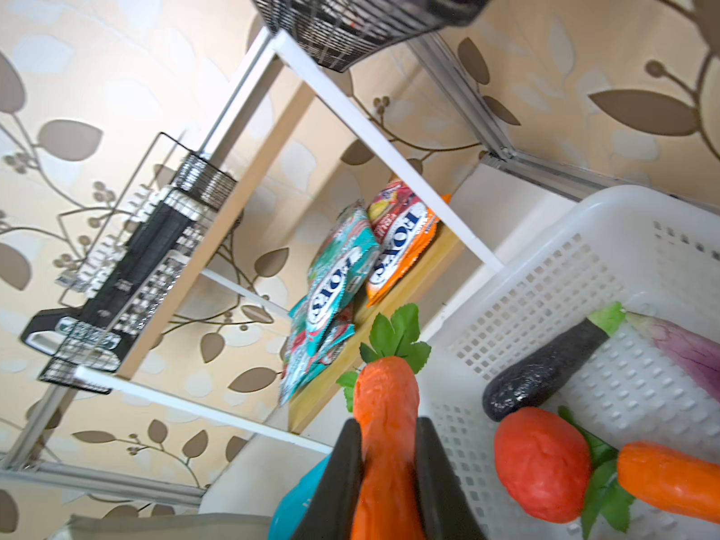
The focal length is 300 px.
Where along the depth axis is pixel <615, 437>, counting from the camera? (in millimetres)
235
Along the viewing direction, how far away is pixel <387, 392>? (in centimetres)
9.8
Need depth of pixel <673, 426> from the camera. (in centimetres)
21.2
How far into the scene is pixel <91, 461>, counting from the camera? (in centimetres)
84.0
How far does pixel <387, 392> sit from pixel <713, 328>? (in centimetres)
28.3
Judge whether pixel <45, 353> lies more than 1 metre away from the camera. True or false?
false
